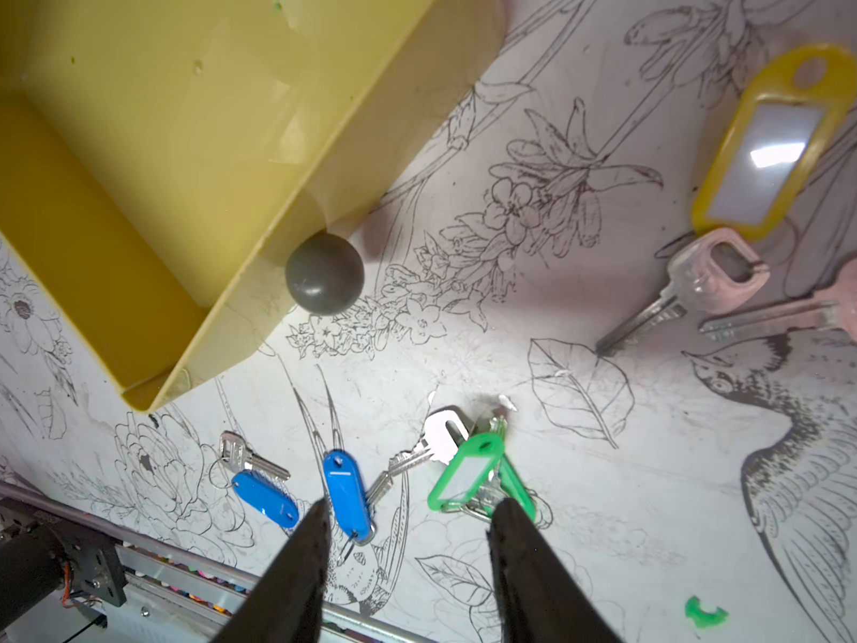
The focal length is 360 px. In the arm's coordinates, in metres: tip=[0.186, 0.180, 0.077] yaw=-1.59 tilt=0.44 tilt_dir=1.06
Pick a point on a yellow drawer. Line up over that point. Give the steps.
Yellow drawer: at (132, 166)
Spot straight below the gripper: (478, 399)
Error right in the picture ≈ -0.188 m
Error up in the picture ≈ 0.094 m
Picture right, in the arm's axes = (cos(yaw), sin(yaw)) = (cos(-1.59), sin(-1.59)) = (-0.019, -1.000)
Picture up, in the arm's axes = (-sin(yaw), cos(yaw)) = (1.000, -0.019)
Move = error right · picture right + error up · picture up = -0.188 · (-0.019, -1.000) + 0.094 · (1.000, -0.019) = (0.098, 0.186) m
Target = tip + move = (0.186, 0.180) + (0.098, 0.186) = (0.284, 0.366) m
Length of the move = √(0.098² + 0.186²) = 0.210 m
Lined up before the move (within 0.02 m)? 0.210 ≥ 0.02, so no
